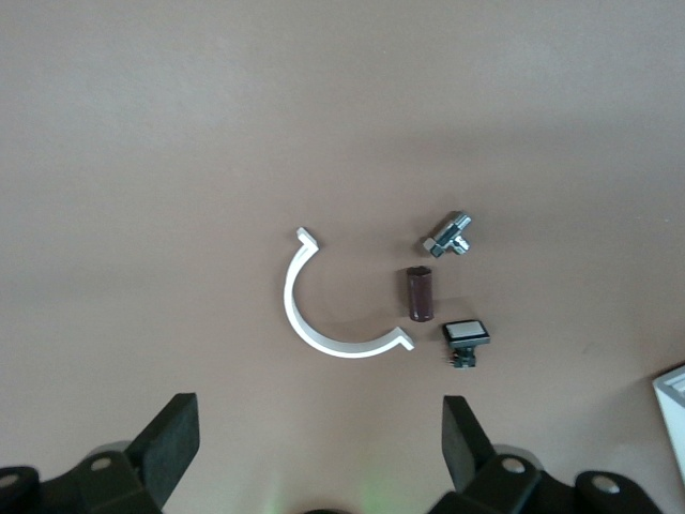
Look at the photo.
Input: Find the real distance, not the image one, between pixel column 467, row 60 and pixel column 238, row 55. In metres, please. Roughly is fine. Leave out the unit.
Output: 0.23
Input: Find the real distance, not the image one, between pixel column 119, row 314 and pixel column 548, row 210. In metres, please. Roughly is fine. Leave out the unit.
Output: 0.53
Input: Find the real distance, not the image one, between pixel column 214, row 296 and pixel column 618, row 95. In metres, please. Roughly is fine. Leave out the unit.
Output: 0.51
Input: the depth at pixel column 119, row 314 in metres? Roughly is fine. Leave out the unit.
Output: 0.50
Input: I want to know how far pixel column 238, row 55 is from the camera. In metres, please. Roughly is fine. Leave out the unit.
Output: 0.41
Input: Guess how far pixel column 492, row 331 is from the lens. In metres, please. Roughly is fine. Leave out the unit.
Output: 0.54
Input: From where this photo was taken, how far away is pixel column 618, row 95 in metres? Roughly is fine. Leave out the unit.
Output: 0.44
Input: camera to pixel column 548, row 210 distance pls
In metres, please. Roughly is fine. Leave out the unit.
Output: 0.48
